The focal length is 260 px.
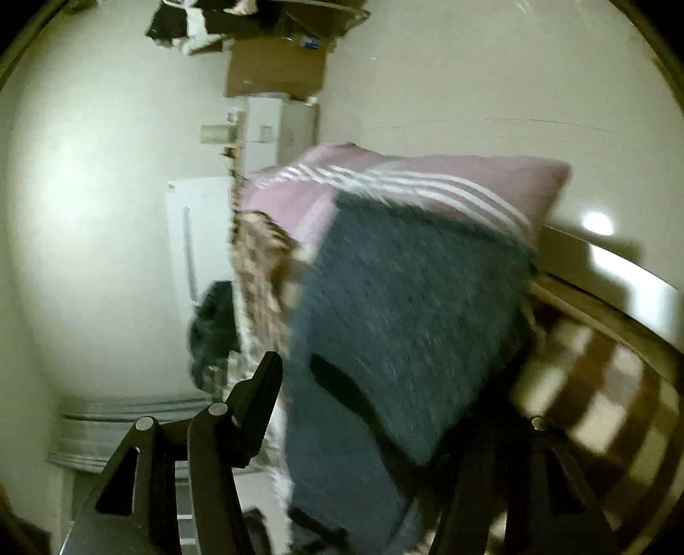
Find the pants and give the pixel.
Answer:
(402, 324)

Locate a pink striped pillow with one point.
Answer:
(385, 183)

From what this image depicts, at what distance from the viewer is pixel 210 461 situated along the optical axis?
0.051 meters

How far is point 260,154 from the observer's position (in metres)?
1.233

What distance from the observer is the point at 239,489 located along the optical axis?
1668 millimetres

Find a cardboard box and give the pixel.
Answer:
(278,63)

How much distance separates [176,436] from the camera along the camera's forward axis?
60mm

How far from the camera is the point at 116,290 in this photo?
5.202ft

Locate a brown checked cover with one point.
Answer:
(599,384)

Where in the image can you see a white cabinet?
(192, 231)

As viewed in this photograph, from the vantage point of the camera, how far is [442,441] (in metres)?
0.070
